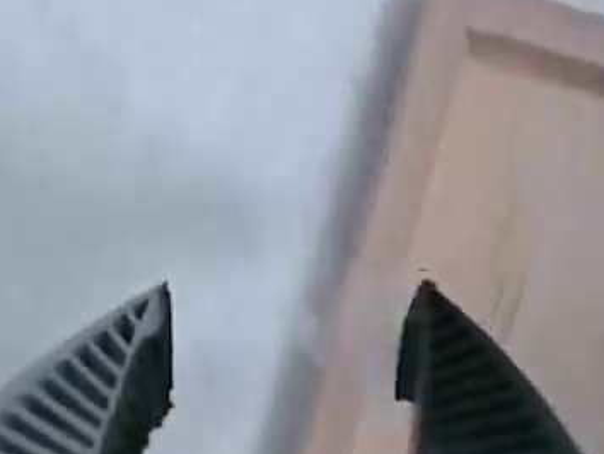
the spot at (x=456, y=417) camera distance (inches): 3.9
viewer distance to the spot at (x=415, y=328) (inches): 4.6
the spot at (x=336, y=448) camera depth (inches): 5.9
